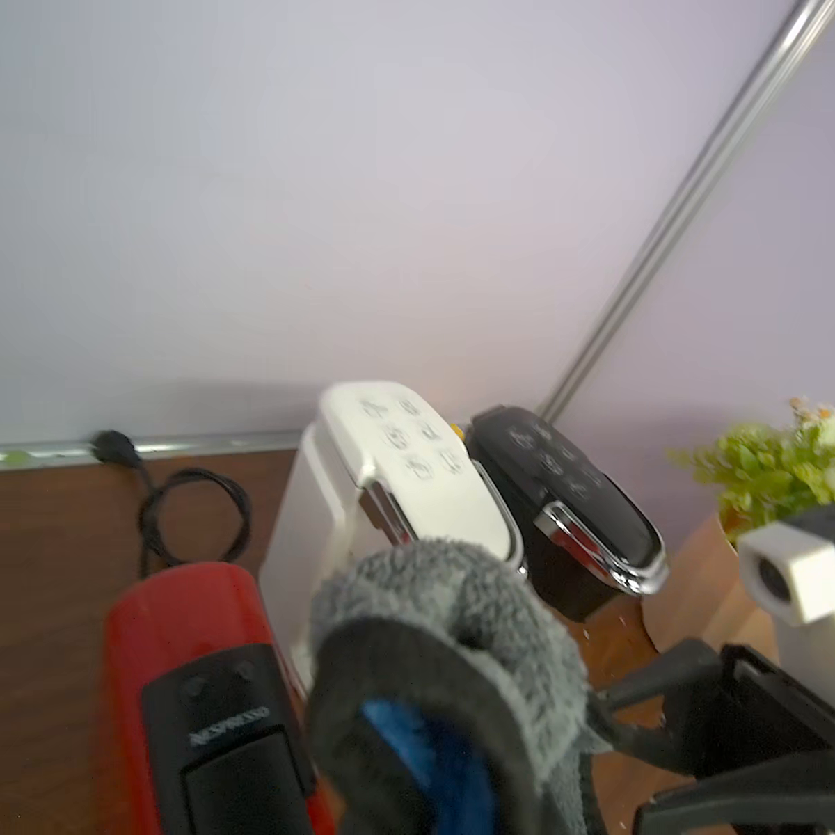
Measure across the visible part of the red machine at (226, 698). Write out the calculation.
Actual size: about 8.5 cm
Endpoints: (106, 698), (292, 698)
Size in the image = 292 - 106 = 186 px
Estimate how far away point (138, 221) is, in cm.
41.0
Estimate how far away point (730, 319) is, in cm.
66.8
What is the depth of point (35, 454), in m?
0.469
